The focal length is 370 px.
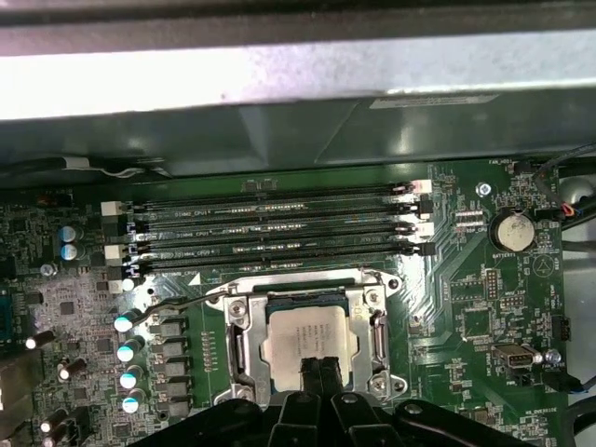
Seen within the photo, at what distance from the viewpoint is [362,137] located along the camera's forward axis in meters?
0.126

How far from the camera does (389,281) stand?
0.196 meters

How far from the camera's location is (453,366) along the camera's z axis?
0.201 m

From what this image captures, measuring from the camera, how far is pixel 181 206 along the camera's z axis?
0.188 metres

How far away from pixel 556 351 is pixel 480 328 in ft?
0.147

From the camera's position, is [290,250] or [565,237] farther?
[565,237]

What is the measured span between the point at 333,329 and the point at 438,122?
0.116 m

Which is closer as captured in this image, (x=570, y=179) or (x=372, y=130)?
(x=372, y=130)

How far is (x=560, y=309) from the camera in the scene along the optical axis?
0.666 ft

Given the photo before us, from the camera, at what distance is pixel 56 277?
7.39 inches

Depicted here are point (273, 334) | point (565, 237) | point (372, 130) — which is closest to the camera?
point (372, 130)

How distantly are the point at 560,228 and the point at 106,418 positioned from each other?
0.265m

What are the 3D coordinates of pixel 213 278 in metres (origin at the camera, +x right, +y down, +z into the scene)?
(-0.043, 0.026, 0.192)

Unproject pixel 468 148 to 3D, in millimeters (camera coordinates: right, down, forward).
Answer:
(76, -36, 163)

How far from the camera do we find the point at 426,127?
11.6 centimetres

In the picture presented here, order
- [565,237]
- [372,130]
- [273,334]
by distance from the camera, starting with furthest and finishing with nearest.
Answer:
1. [565,237]
2. [273,334]
3. [372,130]

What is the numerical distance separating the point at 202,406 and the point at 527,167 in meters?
0.216

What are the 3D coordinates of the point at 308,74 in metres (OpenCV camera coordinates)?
(0.001, -0.018, 0.042)

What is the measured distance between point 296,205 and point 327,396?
100 mm

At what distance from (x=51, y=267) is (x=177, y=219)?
0.068 metres

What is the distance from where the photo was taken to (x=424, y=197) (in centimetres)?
17.9

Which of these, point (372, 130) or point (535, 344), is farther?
point (535, 344)

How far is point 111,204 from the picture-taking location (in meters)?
0.170
